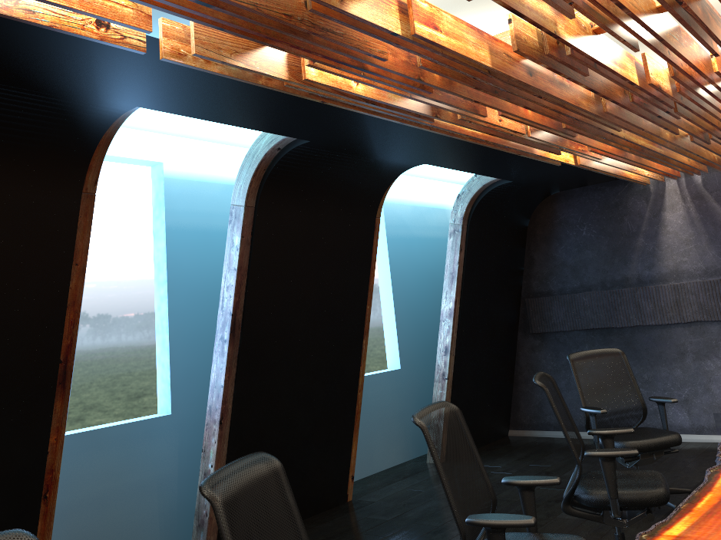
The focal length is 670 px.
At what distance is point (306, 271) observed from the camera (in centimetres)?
596

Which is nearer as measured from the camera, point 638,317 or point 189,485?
point 189,485

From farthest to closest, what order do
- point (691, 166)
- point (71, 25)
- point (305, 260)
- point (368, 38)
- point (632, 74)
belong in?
1. point (691, 166)
2. point (305, 260)
3. point (632, 74)
4. point (368, 38)
5. point (71, 25)

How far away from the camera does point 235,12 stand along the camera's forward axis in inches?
100

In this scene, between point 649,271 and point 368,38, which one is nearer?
point 368,38

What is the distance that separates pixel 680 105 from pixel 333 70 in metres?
2.69

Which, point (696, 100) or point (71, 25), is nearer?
point (71, 25)

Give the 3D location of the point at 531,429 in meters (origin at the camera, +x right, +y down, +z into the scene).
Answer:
(2.22, 2.03, 9.19)

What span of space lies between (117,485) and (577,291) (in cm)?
578

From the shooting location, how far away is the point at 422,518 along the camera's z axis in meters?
6.08

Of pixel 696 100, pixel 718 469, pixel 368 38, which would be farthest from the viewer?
pixel 696 100

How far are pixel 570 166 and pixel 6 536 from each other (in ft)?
20.6

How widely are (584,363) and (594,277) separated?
112 inches

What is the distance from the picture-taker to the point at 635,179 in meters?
7.54

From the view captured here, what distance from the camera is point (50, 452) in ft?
14.6

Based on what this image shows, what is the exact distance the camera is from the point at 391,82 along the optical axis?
11.7ft

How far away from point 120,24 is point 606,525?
4.92 meters

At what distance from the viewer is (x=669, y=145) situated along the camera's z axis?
599cm

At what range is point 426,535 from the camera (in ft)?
18.5

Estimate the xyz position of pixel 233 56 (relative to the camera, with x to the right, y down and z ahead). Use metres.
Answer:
(-0.61, -1.00, 3.07)

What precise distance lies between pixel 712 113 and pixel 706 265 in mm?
3311

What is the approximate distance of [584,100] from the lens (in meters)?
4.47

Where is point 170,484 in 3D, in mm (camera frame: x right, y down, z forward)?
(-1590, 1764, 5971)
